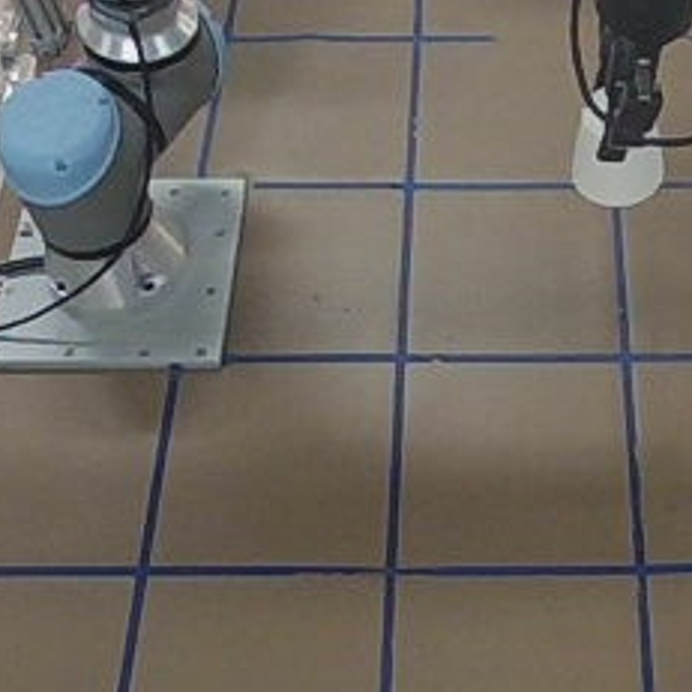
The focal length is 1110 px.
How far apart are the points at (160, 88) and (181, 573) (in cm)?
47.5
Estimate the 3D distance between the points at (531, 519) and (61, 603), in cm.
45.6
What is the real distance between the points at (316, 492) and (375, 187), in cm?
39.7
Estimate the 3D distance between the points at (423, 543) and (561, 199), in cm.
45.7
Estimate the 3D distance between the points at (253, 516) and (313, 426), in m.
0.11
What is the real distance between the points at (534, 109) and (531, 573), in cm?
60.4
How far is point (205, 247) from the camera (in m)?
1.24
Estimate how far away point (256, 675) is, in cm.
101.4
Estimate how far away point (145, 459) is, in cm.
112.5
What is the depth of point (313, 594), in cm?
105.4
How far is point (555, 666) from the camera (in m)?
1.02
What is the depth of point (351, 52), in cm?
140.8
